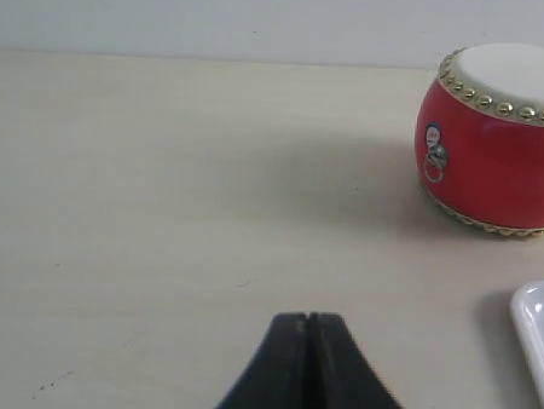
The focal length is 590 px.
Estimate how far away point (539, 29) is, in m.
0.674
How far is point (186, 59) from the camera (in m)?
0.679
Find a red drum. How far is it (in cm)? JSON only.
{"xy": [519, 142], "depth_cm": 38.5}
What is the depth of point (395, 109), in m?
0.604
